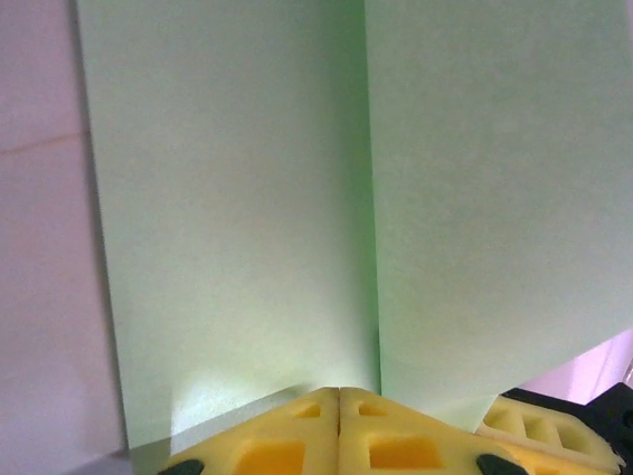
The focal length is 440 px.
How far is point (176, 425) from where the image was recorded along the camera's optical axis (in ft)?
0.26

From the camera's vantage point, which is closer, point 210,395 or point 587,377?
point 210,395

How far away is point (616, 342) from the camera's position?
407mm

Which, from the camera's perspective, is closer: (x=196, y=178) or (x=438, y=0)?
(x=196, y=178)

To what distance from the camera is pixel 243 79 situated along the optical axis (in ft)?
0.21

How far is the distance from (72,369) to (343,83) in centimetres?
6.3

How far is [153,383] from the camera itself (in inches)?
2.85

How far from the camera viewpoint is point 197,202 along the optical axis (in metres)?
0.07

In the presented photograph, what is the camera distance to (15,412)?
5.9cm

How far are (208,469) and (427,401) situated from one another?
0.255ft

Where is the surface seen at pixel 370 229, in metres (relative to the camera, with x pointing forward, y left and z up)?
(0.097, -0.012, 0.002)

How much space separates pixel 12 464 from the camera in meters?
0.06

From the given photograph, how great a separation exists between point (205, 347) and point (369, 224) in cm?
4.3

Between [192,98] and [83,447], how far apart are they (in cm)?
5.5

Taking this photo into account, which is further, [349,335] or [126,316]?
[349,335]

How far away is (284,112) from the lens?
0.07m

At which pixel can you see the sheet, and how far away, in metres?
[233,203], 0.071 metres

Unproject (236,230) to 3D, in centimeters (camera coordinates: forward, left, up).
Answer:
(7.3, 1.3, 0.1)
